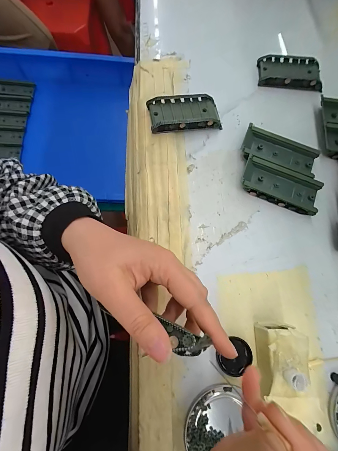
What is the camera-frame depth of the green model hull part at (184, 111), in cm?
29.7
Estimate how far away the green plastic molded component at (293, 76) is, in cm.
33.2
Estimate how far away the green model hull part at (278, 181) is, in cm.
28.0
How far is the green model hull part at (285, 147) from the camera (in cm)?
29.2
